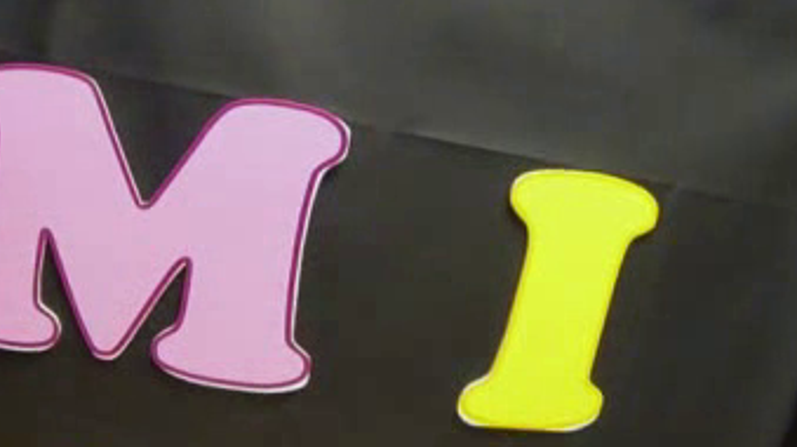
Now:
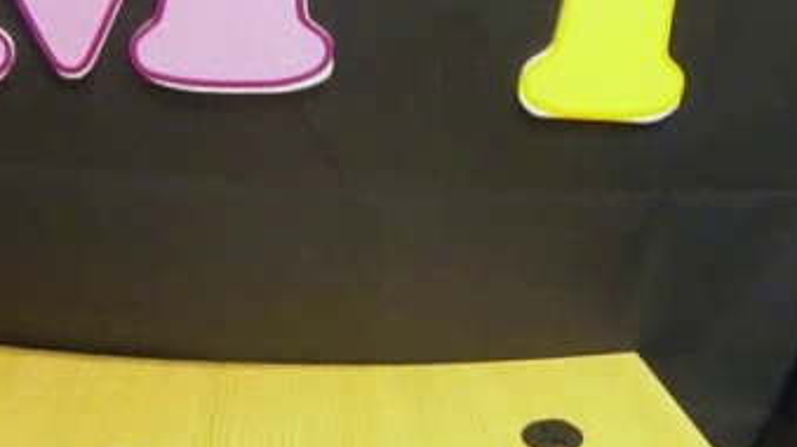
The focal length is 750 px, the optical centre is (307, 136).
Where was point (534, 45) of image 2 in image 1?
[475, 372]
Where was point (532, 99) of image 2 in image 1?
[468, 413]
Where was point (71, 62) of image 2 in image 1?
[105, 348]
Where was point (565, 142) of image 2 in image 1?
[496, 442]
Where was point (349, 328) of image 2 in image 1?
out of view
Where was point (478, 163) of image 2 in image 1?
out of view
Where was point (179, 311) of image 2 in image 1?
out of view
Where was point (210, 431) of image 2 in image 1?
out of view
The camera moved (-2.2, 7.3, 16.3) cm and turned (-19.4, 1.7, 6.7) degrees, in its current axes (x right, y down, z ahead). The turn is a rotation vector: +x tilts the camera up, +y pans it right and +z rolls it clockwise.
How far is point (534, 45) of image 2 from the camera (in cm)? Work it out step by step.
In image 1: (475, 372)
Lens distortion: too large to triangulate
Depth ≈ 55.5 cm
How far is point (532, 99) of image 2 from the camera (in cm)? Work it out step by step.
In image 1: (468, 413)
Lens distortion: too large to triangulate
Depth ≈ 56.9 cm
